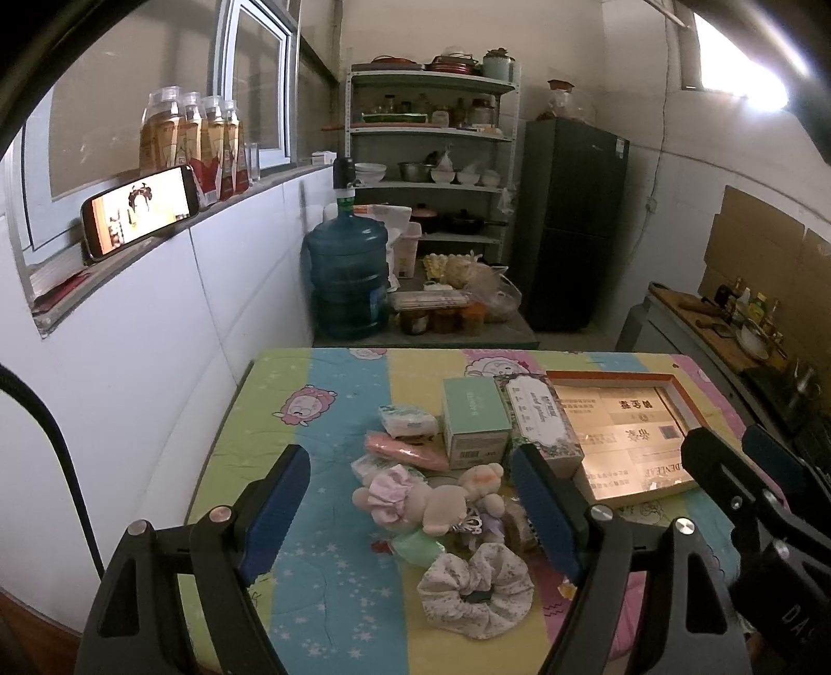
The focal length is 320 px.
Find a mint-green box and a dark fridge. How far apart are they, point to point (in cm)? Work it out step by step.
Mint-green box: pixel (477, 425), depth ~ 32.5 cm
Dark fridge: pixel (572, 162), depth ~ 141.6 cm
Offset across the image ~ 150.6 cm
Depth offset = 141.6 - 32.5 = 109.1 cm
Straight-line distance = sqrt(offset across the image**2 + depth offset**2) = sqrt(150.6**2 + 109.1**2) = 186.0 cm
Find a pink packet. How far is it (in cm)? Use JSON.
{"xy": [428, 455], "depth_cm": 34.0}
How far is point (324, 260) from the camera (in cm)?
92.5
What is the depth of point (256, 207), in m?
0.526
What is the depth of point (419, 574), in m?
0.257
